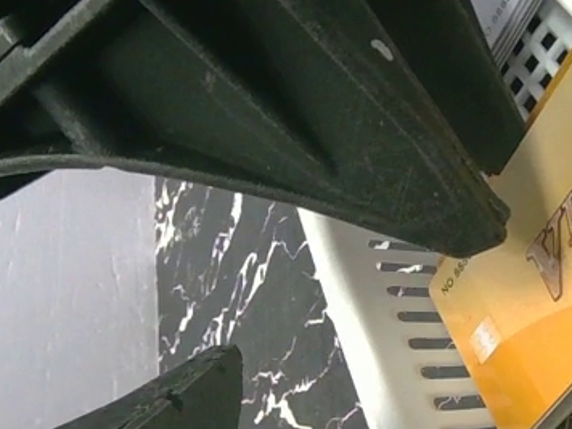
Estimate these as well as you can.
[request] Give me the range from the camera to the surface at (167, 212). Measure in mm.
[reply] approximately 567mm
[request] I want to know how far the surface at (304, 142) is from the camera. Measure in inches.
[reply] approximately 5.6in
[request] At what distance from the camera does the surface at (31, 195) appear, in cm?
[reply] approximately 57.1cm
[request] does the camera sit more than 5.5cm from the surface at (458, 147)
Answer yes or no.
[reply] yes
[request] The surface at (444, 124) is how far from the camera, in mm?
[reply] approximately 133mm
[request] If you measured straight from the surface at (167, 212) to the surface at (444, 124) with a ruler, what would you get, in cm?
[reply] approximately 45.0cm
